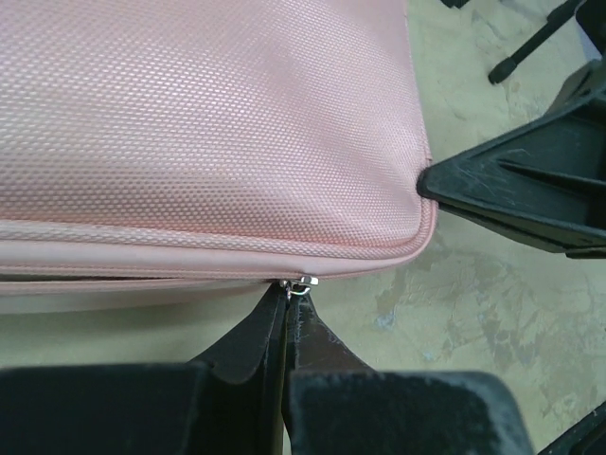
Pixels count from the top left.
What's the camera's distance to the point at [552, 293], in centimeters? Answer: It's 38.6 cm away.
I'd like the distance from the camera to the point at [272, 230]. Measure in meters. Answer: 0.114 m from the camera.
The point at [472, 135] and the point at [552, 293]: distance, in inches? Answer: 7.4 in
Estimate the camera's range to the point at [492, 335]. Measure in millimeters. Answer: 316 mm from the camera.
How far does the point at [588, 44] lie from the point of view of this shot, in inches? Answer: The point at [588, 44] sits about 24.9 in away.
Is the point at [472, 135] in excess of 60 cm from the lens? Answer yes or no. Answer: no
